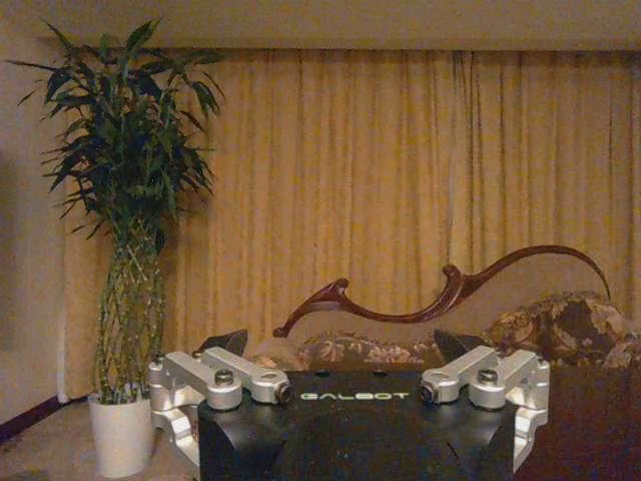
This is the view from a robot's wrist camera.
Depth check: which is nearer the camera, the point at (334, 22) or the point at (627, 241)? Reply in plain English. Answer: In this photo, of the point at (334, 22) and the point at (627, 241), the one closer to the camera is the point at (334, 22).
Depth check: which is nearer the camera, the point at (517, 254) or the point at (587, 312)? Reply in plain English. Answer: In this photo, of the point at (517, 254) and the point at (587, 312), the one closer to the camera is the point at (587, 312).
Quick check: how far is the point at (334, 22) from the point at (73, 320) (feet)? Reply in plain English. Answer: Measured in 3D, the distance from the point at (334, 22) to the point at (73, 320) is 7.9 feet.
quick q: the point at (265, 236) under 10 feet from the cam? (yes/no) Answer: yes
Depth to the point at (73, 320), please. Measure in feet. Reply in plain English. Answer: Relative to the camera, the point at (73, 320) sits at a depth of 8.2 feet.
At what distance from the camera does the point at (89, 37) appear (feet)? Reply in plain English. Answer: The distance from the camera to the point at (89, 37) is 7.8 feet.
